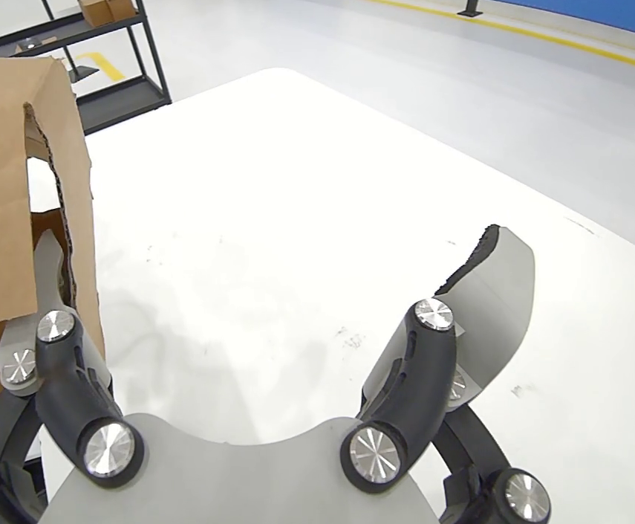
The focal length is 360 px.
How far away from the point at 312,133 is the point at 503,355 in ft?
1.742

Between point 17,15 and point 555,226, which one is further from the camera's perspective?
point 17,15

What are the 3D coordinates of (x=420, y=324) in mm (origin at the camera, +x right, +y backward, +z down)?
(21, -82, 14)

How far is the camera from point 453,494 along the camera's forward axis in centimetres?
9.0

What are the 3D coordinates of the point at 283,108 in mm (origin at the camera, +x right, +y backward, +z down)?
(-68, -619, -270)

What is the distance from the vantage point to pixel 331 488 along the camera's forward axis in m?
0.061

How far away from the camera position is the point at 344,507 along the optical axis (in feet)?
0.194

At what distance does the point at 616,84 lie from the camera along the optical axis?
190.4 centimetres

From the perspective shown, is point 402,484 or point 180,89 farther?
point 180,89

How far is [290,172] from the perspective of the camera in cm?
50.8

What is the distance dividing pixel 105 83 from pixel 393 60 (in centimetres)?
191.8

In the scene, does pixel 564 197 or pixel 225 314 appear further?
pixel 564 197

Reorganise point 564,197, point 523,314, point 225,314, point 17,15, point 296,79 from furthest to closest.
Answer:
point 17,15 > point 564,197 > point 296,79 > point 225,314 > point 523,314

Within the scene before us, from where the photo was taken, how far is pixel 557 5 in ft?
7.377

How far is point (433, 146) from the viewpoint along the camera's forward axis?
1.750ft

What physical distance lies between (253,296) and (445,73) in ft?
7.028

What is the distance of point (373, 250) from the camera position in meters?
0.417

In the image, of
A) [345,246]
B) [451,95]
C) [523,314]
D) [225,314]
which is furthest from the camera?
[451,95]

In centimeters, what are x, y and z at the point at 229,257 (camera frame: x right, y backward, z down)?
(-10.9, -41.3, -0.1)

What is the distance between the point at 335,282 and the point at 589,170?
1.559 m

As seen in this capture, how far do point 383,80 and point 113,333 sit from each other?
2082 mm

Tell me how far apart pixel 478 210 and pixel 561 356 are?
17.7cm

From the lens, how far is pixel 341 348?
1.140ft
